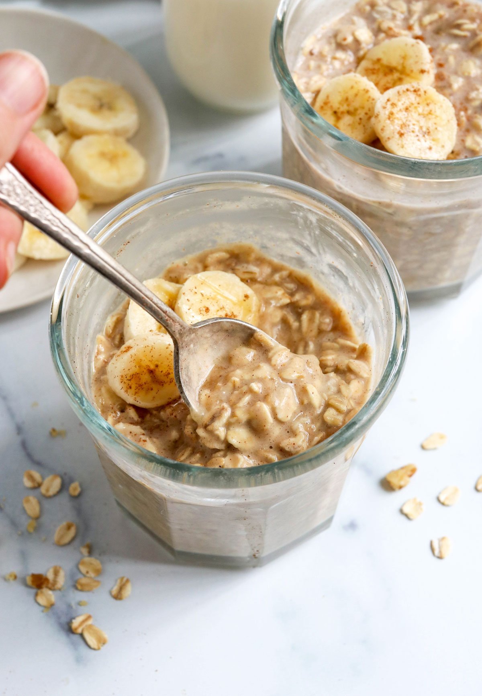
> I'd like to know which is nearer the camera: the clear glass jar at pixel (x=290, y=239) or the jar rim at pixel (x=264, y=469).
the jar rim
> For point (x=92, y=7) and point (x=414, y=591), which is farther from the camera?
point (x=92, y=7)
> Now determine: point (x=225, y=536) or point (x=78, y=154), which is farther from the camera?
point (x=78, y=154)
> What's the distance to the banana slice topping at pixel (x=416, y=122) from the camera position?
14.9 inches
> How far is the banana slice topping at pixel (x=416, y=122) located from the jar rim at pixel (x=264, y=469)?
5.2 inches
